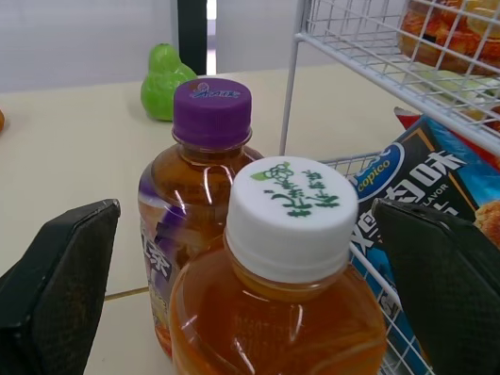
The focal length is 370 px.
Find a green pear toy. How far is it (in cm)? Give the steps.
Location: (165, 79)
Endpoints: (146, 111), (179, 54)
Apparent span = sqrt((179 - 146)**2 + (111 - 54)**2) = 66 px
Real span ~ 7.8 cm
Depth = focal length * real span / apparent span = 370 * 7.8 / 66 = 43.7 cm
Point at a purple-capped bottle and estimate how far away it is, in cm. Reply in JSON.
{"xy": [201, 151], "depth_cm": 13.5}
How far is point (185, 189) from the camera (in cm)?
14.0
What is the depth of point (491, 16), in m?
0.153
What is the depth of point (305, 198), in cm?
7.6
